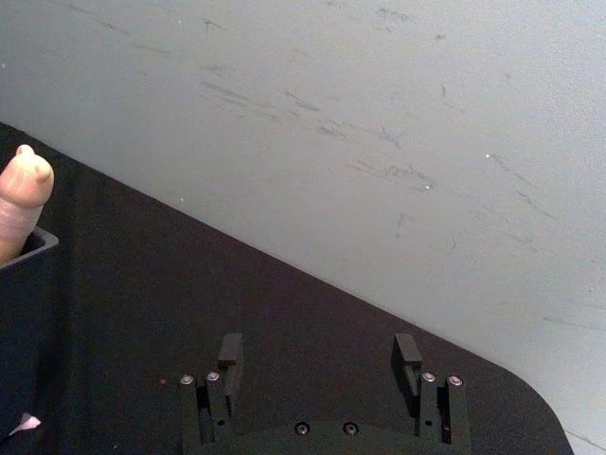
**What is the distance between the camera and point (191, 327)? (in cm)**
32.2

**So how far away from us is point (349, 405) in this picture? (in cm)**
31.4

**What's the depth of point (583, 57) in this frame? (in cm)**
31.3

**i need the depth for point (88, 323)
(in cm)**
29.1

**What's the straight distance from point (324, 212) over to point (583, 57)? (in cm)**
27.3

